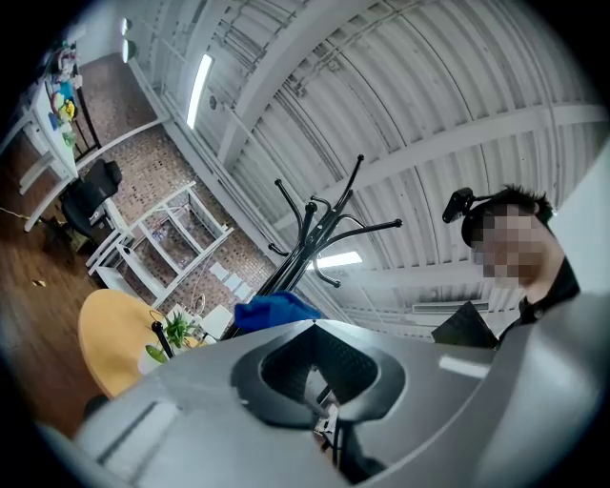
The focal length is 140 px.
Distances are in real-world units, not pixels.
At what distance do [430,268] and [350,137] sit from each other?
217.5 centimetres

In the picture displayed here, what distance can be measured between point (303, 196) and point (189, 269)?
6.654ft

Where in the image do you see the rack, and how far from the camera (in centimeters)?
(305, 229), 27.3 centimeters

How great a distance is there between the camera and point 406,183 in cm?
141.1

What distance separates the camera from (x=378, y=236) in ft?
6.876

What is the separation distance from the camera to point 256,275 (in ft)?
9.470

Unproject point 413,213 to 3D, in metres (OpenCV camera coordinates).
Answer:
(1.292, -0.475, 1.585)

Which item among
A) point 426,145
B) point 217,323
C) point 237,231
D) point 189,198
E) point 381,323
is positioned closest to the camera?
point 217,323

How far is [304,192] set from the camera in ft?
7.287

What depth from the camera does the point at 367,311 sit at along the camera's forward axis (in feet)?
11.659

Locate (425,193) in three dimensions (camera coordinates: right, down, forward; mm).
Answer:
(1322, -667, 1350)

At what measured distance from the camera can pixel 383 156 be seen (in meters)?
1.339

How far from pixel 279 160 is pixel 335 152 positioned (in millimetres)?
932

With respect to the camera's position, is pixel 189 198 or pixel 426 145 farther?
pixel 189 198

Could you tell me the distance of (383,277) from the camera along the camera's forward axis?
2.409 metres

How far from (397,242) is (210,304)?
10.944 ft

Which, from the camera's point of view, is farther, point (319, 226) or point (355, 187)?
point (355, 187)

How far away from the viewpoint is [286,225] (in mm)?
2558
